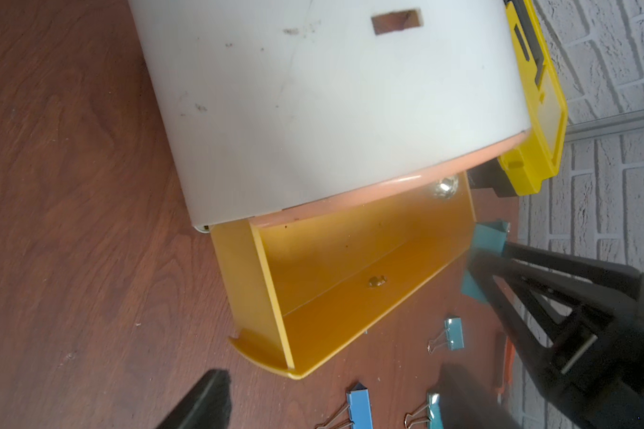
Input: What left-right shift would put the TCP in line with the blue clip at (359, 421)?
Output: right 2.6 cm
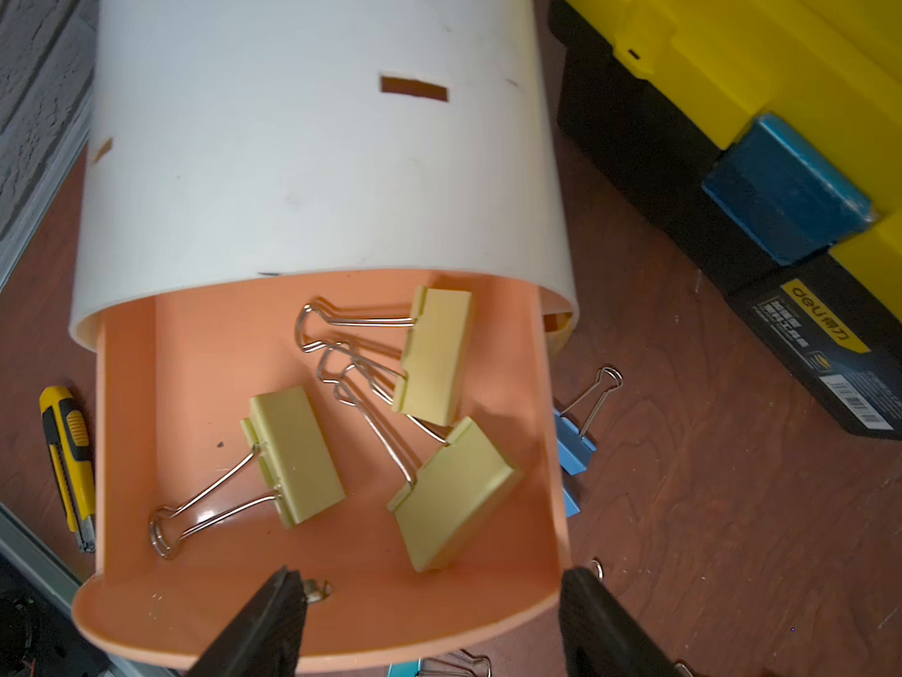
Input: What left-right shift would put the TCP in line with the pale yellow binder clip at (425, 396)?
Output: left 0.5 cm
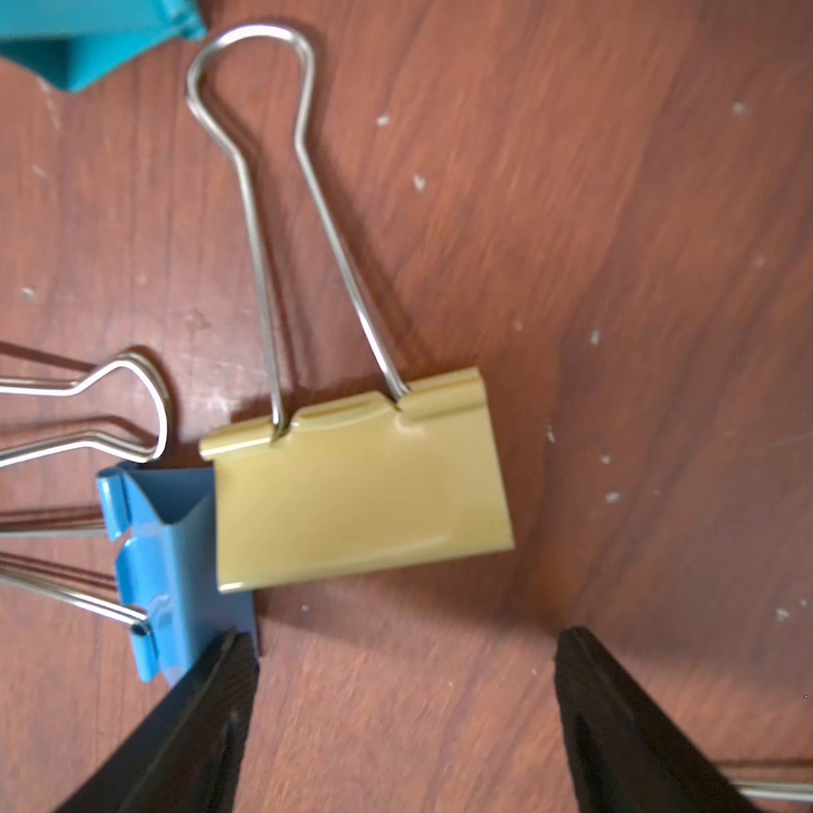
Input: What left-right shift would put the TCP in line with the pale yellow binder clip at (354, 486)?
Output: left 1.0 cm
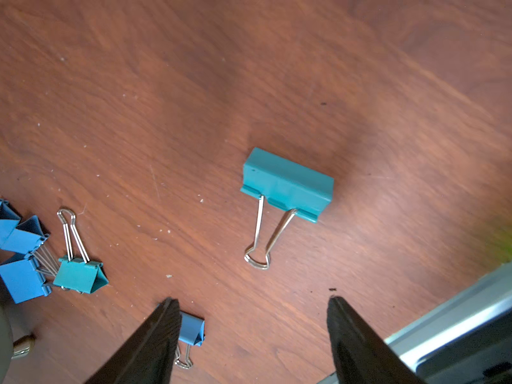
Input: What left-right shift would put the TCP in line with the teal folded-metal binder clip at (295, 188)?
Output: right 2.1 cm
